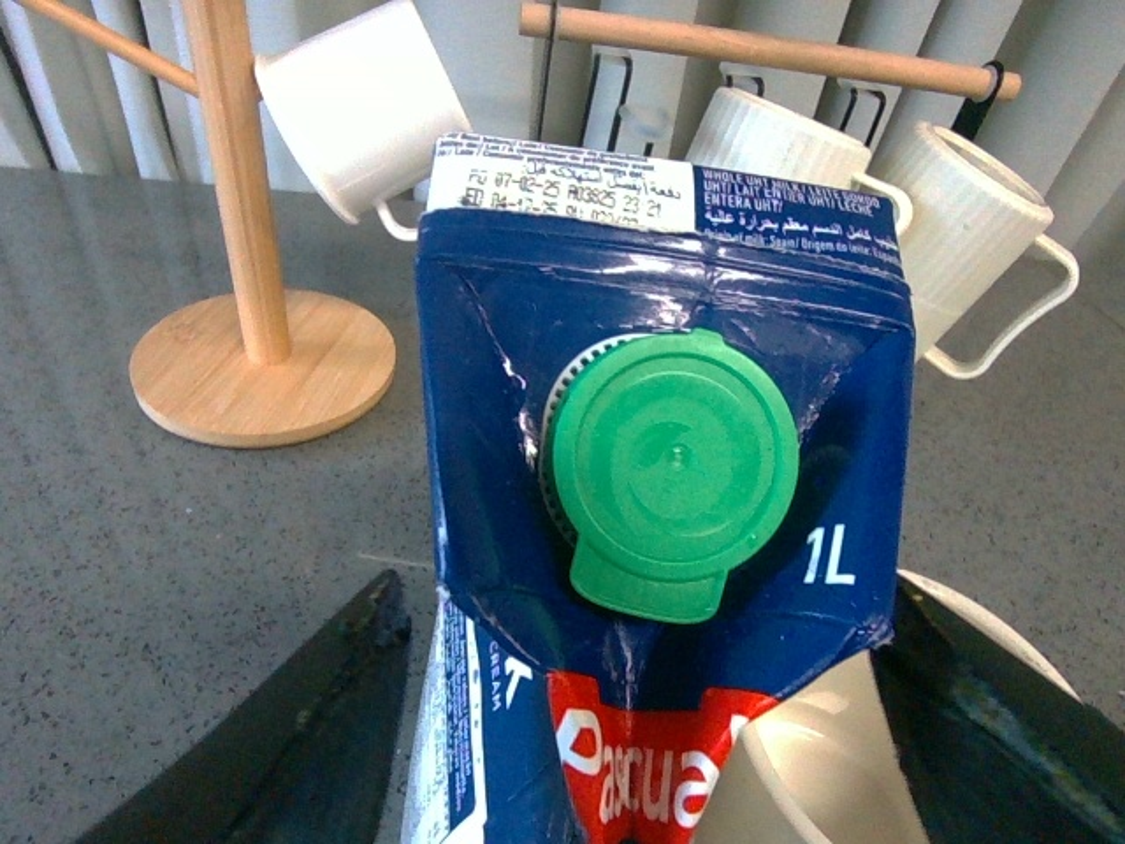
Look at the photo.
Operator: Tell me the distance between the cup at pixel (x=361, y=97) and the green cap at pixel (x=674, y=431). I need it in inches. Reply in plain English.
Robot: Going straight from the cup at pixel (x=361, y=97) to the green cap at pixel (x=674, y=431) covers 9.6 in.
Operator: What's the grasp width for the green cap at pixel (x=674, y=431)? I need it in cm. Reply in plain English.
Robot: The estimated width of the green cap at pixel (x=674, y=431) is 2.7 cm.
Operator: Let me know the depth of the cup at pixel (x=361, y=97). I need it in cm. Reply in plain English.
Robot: The range from the camera to the cup at pixel (x=361, y=97) is 26.6 cm.
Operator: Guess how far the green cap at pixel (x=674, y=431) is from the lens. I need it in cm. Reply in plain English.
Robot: The distance between the lens and the green cap at pixel (x=674, y=431) is 7.8 cm.
